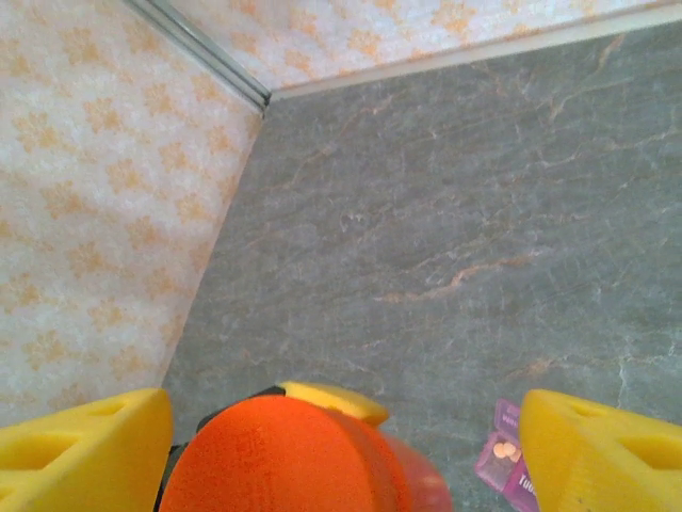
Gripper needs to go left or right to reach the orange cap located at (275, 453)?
left
